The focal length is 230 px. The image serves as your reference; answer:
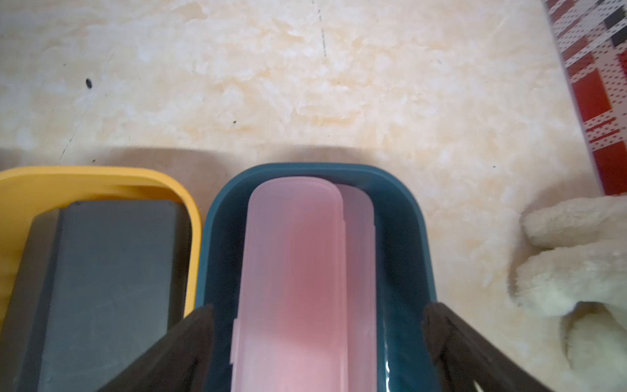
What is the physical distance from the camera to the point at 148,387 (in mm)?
64

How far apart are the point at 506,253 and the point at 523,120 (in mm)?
176

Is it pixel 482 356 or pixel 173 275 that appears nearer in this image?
pixel 482 356

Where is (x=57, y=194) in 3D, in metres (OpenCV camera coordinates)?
(-0.206, -0.001, 0.185)

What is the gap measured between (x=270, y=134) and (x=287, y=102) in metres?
0.045

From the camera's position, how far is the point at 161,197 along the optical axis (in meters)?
0.188

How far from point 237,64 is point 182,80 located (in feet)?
0.218

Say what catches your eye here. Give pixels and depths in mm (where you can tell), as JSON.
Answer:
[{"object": "pink pencil cases", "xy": [292, 276]}, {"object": "blue tub", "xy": [307, 169], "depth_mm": 186}]

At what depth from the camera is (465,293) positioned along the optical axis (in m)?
0.236

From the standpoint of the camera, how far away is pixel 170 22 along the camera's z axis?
286 mm

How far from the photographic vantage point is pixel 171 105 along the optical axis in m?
0.258

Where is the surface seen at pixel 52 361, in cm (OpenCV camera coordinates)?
(-16.8, 9.9, 14.8)

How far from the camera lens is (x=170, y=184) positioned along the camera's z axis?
0.172 m

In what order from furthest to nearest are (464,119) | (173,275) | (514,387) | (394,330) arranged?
(464,119) → (394,330) → (173,275) → (514,387)

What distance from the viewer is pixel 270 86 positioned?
276 mm

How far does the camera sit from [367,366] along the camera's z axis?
179mm

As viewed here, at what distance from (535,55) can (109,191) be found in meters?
0.557

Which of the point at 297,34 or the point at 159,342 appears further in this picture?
the point at 297,34
